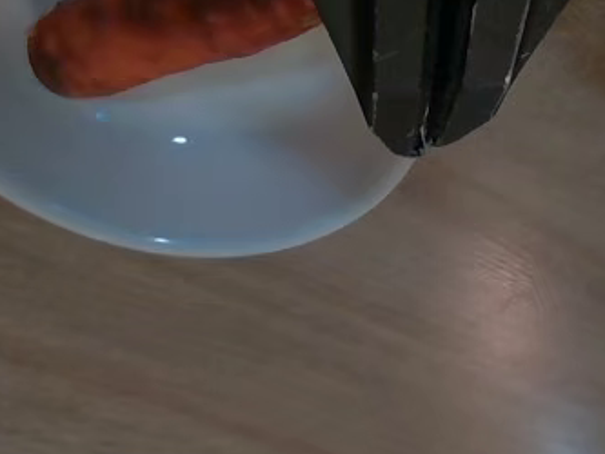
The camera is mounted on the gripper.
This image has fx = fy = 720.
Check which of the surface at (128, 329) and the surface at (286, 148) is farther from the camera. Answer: the surface at (128, 329)
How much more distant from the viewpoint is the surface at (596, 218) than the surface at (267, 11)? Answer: Approximately 5.3 inches.
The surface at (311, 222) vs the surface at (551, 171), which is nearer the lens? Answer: The surface at (311, 222), I think.
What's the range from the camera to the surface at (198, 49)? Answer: It's about 7.5 inches away.
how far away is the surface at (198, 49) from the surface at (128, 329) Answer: They're about 9.7 inches apart.
